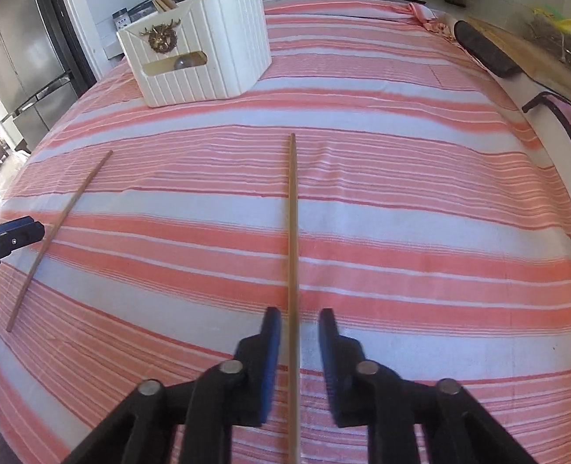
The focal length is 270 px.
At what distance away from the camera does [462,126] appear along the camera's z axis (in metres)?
0.21

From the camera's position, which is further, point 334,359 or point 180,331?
point 180,331

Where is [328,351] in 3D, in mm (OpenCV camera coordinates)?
(15, 42, 86)

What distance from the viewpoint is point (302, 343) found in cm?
13.1

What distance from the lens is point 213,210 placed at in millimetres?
188

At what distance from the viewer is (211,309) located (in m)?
0.15

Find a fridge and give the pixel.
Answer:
(17, 50)

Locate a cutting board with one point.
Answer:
(534, 50)

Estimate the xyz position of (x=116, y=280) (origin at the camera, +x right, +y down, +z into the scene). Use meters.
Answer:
(-0.123, 0.033, 0.165)

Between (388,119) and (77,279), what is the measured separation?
1.011ft

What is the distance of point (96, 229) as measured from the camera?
197 mm

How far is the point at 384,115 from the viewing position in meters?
0.23

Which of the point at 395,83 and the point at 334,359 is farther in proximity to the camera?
the point at 395,83

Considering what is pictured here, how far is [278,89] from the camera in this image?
0.28 meters

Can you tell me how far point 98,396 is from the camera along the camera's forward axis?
118mm

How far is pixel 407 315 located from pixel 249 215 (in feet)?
0.39

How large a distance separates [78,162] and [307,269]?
13.05 inches

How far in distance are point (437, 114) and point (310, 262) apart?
8.12 inches

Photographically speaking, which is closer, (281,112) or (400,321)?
(400,321)
